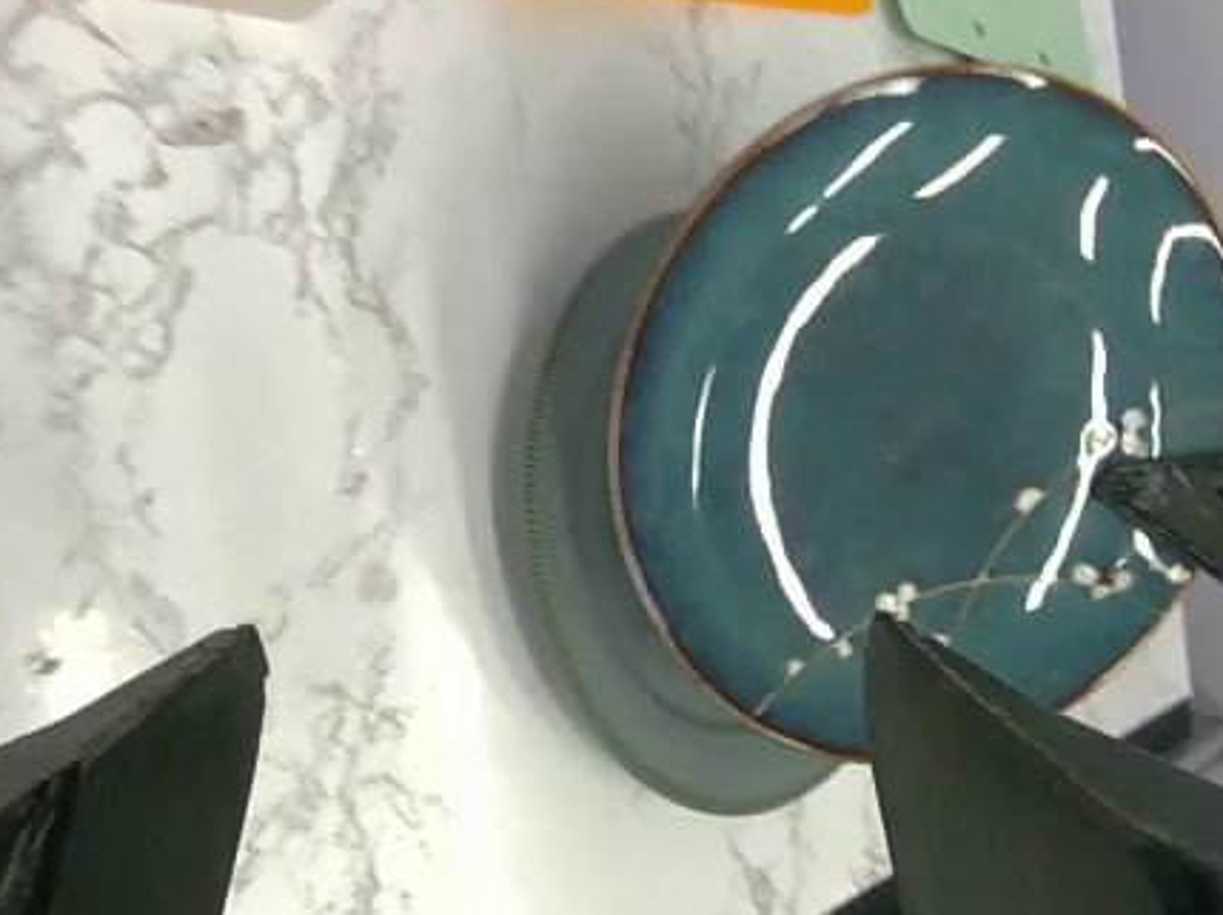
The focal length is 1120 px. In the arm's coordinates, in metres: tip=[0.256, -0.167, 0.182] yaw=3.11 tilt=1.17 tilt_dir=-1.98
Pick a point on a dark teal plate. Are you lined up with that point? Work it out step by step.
Dark teal plate: at (950, 295)
Where the gripper would land if lowered straight down: (116, 665)
Error right in the picture ≈ 0.208 m
Error up in the picture ≈ 0.112 m
Picture right, in the arm's axes = (cos(yaw), sin(yaw)) = (cos(3.11), sin(3.11)) = (-1.000, 0.032)
Picture up, in the arm's axes = (-sin(yaw), cos(yaw)) = (-0.032, -1.000)
Move = error right × picture right + error up × picture up = 0.208 × (-1.000, 0.032) + 0.112 × (-0.032, -1.000) = (-0.212, -0.105) m
New position = tip + move = (0.256, -0.167) + (-0.212, -0.105) = (0.044, -0.272) m
Length of the move = √((-0.212)² + (-0.105)²) = 0.237 m
Lined up (within 0.02 m)? 0.237 ≥ 0.02, so no
